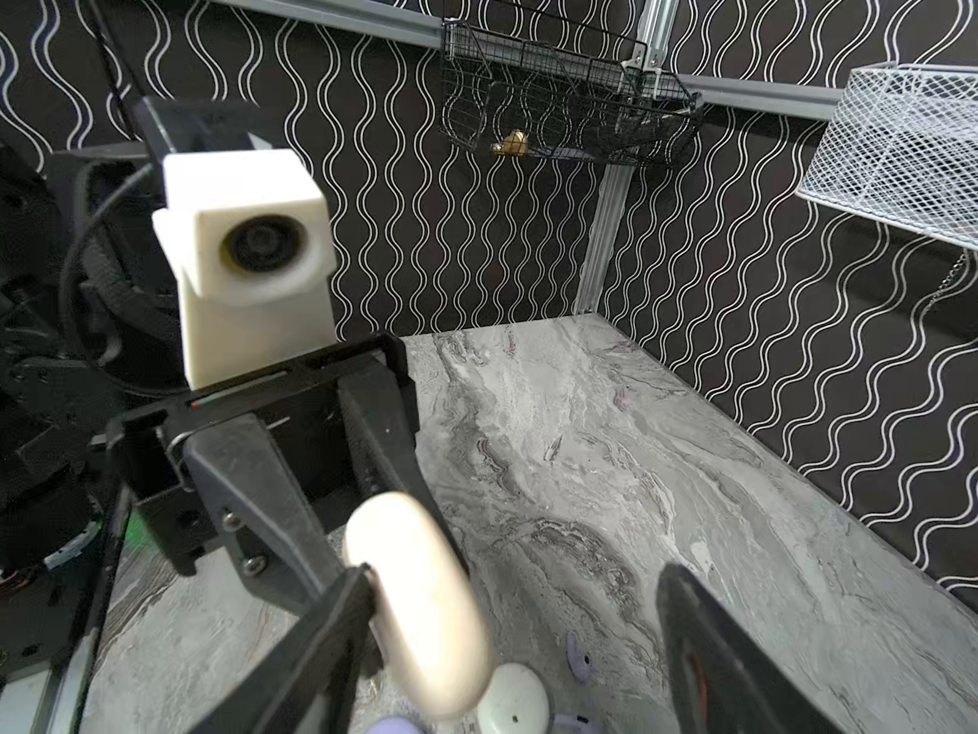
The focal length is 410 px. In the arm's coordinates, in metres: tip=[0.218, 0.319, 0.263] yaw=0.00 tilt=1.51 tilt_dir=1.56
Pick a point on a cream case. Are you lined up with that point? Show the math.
Cream case: at (419, 591)
Where the gripper would land, going straight down: below the picture
Offset right in the picture: about -0.020 m
Offset up in the picture: about -0.001 m
Picture right, in the arm's axes = (cos(yaw), sin(yaw)) = (cos(0.00), sin(0.00)) = (1.000, 0.000)
Picture up, in the arm's axes = (-sin(yaw), cos(yaw)) = (0.000, 1.000)
Move = offset right * picture right + offset up * picture up = -0.020 * (1.000, 0.000) + (-0.001) * (0.000, 1.000) = (-0.020, -0.001) m
Goal = tip + move = (0.218, 0.319) + (-0.020, -0.001) = (0.198, 0.318) m
Distance to move = sqrt((-0.020)^2 + (-0.001)^2) = 0.02002 m
Lined up (within 0.02 m)? 0.02002 >= 0.02, so no
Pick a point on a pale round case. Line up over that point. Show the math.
Pale round case: at (514, 698)
Where the gripper would land, going straight down: below the picture
Offset right in the picture: about 0.042 m
Offset up in the picture: about 0.073 m
Picture right, in the arm's axes = (cos(yaw), sin(yaw)) = (cos(0.00), sin(0.00)) = (1.000, 0.000)
Picture up, in the arm's axes = (-sin(yaw), cos(yaw)) = (0.000, 1.000)
Move = offset right * picture right + offset up * picture up = 0.042 * (1.000, 0.000) + 0.073 * (0.000, 1.000) = (0.042, 0.073) m
Goal = tip + move = (0.218, 0.319) + (0.042, 0.073) = (0.260, 0.392) m
Distance to move = sqrt(0.042^2 + 0.073^2) = 0.084 m
Lined up before the move (within 0.02 m)? 0.084 >= 0.02, so no
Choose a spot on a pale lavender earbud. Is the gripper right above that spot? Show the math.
Pale lavender earbud: at (577, 662)
Where the gripper would land, going straight down: below the picture
Offset right in the picture: about 0.095 m
Offset up in the picture: about 0.106 m
Picture right, in the arm's axes = (cos(yaw), sin(yaw)) = (cos(0.00), sin(0.00)) = (1.000, 0.000)
Picture up, in the arm's axes = (-sin(yaw), cos(yaw)) = (0.000, 1.000)
Move = offset right * picture right + offset up * picture up = 0.095 * (1.000, 0.000) + 0.106 * (0.000, 1.000) = (0.095, 0.106) m
Goal = tip + move = (0.218, 0.319) + (0.095, 0.106) = (0.313, 0.425) m
Distance to move = sqrt(0.095^2 + 0.106^2) = 0.142 m
Lined up (within 0.02 m)? 0.142 >= 0.02, so no
